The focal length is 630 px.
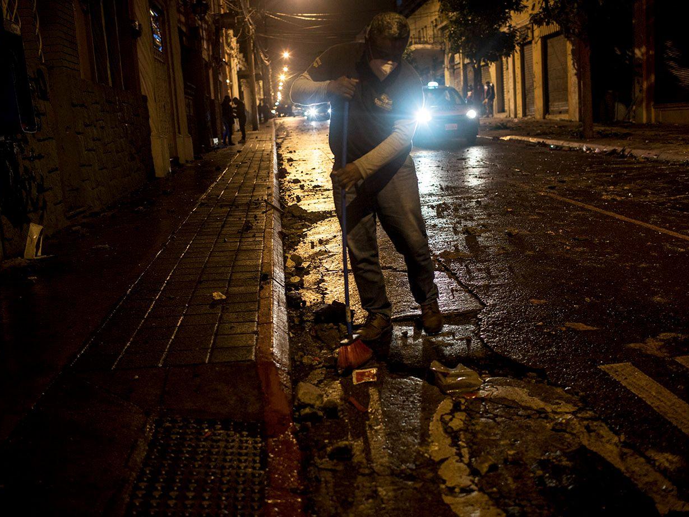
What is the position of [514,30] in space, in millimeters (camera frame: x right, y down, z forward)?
(7382, -9905, 27406)

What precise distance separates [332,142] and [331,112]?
19 cm

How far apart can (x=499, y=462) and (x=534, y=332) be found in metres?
1.55

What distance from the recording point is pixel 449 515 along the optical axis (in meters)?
2.32

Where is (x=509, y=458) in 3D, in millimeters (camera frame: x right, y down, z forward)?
(694, 841, 2654)

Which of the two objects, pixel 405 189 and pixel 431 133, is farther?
pixel 431 133

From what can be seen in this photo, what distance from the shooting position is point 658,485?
2403mm

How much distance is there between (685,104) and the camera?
1953 centimetres

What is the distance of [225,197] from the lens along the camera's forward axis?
9950 millimetres

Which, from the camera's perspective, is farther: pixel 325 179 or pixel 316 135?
pixel 316 135

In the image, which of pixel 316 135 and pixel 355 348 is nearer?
pixel 355 348

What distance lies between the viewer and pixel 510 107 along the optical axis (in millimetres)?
35254

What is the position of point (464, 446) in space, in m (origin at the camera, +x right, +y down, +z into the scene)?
(0.53, 0.83, 2.77)

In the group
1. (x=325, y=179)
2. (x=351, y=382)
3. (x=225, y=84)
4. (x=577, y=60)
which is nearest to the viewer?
(x=351, y=382)

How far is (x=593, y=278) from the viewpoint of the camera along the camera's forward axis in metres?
5.11

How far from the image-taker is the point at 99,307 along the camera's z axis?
4.58 meters

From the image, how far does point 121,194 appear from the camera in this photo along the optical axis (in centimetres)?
1035

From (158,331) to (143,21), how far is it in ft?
35.0

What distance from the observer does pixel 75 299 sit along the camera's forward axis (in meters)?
4.81

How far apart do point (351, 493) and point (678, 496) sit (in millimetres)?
1215

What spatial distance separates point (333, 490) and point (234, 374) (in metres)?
1.03

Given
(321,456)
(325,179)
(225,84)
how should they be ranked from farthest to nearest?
(225,84) → (325,179) → (321,456)

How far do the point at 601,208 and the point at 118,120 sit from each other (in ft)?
24.7
